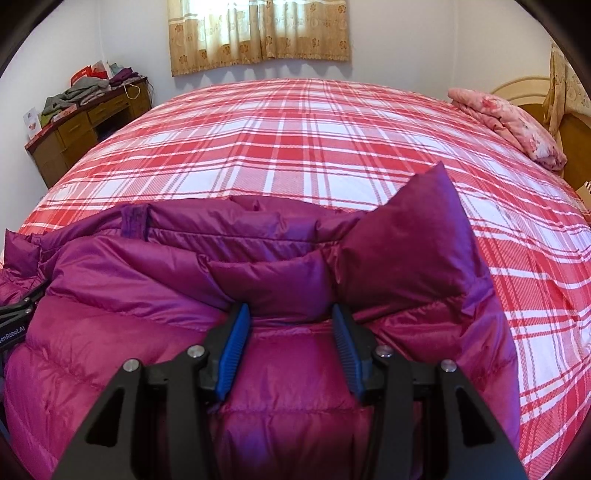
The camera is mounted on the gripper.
does the point at (258, 348) sit closer to the lens than the point at (289, 138) does yes
Is the point at (363, 87) more than 30 centimetres from where the picture was taken? yes
What distance separates the point at (283, 414) from the camera? Answer in centimeters. Number only. 7.5
what is distance of the point at (252, 239) to the camera
Answer in centimeters. Number only. 12.0
